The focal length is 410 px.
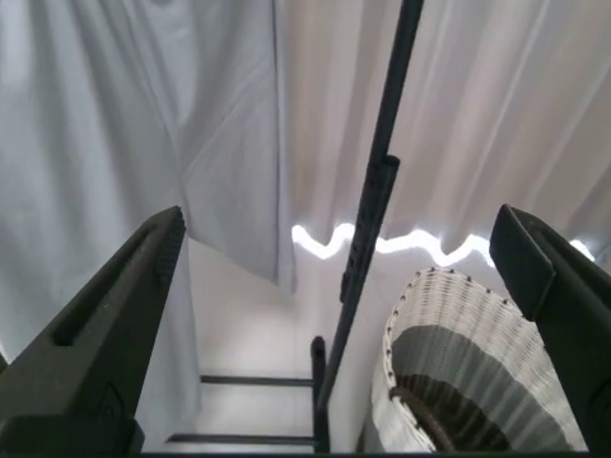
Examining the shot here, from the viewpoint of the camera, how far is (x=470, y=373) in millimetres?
888

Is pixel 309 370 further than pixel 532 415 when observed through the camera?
Yes

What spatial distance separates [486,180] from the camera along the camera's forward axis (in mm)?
1275

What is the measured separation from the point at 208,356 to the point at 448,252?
36.14 inches

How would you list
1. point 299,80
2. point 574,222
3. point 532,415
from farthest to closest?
point 574,222 → point 299,80 → point 532,415

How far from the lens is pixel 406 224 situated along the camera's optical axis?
1.402m

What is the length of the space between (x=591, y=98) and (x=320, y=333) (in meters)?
0.980

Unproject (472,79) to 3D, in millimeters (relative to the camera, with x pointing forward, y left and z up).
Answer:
(1045, -430, 385)

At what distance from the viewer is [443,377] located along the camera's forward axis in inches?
36.22

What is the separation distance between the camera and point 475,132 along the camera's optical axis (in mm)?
1157

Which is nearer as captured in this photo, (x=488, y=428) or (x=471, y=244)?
(x=488, y=428)

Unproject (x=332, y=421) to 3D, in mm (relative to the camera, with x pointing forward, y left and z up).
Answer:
(1014, -69, -477)

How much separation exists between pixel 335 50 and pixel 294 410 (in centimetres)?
88.9

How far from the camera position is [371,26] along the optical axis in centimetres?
94.6

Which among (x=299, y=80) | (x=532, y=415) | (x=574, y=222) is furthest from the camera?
(x=574, y=222)

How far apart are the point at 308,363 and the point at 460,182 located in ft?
2.348

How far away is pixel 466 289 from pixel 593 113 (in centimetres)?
71.9

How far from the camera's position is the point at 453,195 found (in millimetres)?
1313

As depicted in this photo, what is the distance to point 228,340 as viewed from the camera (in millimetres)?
1145

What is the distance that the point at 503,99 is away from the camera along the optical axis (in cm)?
108.8

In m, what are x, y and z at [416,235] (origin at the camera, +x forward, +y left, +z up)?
(1.434, -0.390, -0.022)

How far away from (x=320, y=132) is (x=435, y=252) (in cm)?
65.4

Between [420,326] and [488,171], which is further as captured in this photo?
[488,171]
